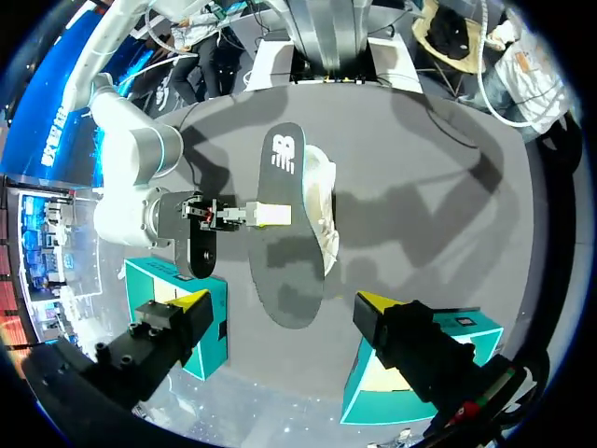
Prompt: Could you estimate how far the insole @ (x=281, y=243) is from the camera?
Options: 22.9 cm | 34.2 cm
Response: 22.9 cm

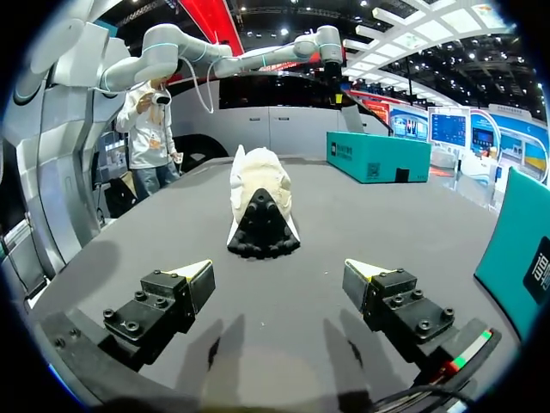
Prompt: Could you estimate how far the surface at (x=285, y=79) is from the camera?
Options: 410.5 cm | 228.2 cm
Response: 228.2 cm

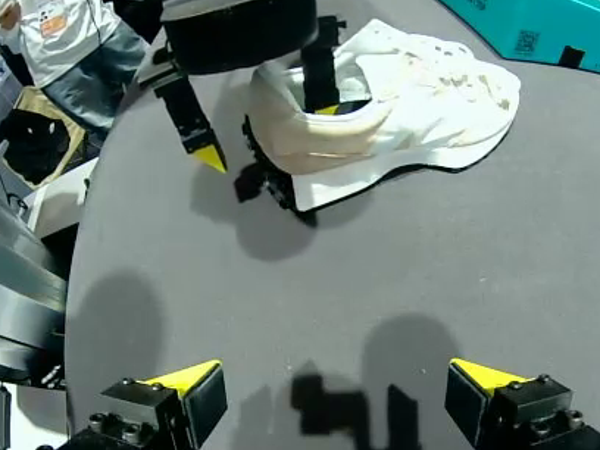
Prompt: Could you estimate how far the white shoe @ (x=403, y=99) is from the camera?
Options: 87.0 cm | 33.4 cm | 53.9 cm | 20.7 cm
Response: 20.7 cm

